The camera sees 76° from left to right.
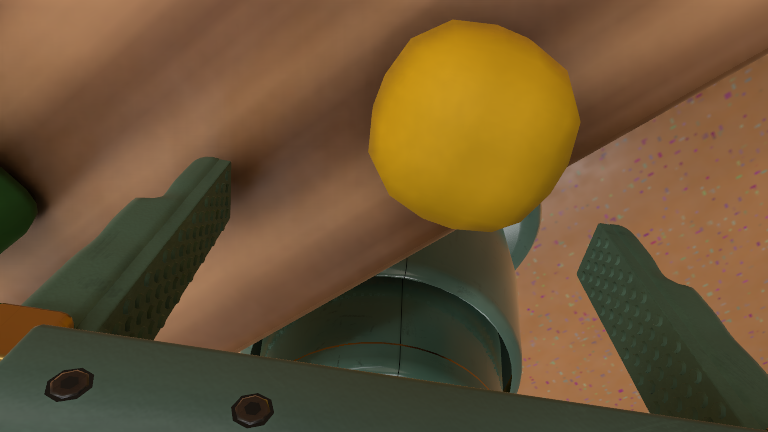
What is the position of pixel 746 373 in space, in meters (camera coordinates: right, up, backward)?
(0.072, -0.031, -0.098)

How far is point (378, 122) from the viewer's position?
113 millimetres

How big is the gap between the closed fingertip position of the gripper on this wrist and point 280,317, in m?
0.068

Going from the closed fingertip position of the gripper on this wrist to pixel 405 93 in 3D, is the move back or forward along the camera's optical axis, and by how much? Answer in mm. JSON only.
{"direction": "back", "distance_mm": 48}

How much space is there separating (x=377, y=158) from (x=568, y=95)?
0.043 meters

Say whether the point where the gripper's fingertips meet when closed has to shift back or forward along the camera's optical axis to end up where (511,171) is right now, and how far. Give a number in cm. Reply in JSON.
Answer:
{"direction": "back", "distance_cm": 4.8}

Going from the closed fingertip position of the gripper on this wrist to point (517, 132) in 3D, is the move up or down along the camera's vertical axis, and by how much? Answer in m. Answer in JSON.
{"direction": "up", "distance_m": 0.018}

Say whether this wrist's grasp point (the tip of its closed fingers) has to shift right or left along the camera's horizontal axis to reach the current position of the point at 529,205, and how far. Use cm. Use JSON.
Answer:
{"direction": "right", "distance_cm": 2.5}

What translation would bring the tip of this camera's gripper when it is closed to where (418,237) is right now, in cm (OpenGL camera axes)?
(0.3, -0.6, -1.3)

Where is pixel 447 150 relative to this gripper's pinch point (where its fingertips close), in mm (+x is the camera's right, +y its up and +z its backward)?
(4, 15, 50)

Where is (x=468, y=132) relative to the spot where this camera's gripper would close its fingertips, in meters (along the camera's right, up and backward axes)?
(0.008, 0.018, 0.052)

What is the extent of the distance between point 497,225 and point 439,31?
0.046 m

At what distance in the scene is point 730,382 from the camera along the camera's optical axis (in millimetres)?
95

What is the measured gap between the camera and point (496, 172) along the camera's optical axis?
0.103 meters

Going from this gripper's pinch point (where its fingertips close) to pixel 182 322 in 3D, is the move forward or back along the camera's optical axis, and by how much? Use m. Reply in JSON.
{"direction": "forward", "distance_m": 0.034}

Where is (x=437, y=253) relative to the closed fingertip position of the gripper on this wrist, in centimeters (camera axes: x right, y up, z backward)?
(4.5, -3.7, -34.5)

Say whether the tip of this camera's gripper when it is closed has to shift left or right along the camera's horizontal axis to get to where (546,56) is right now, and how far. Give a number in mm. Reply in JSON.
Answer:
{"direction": "right", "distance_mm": 27}

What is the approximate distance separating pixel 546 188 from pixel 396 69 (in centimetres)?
4.3

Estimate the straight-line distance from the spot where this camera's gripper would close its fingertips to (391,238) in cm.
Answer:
1.6

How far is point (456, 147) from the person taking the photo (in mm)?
102
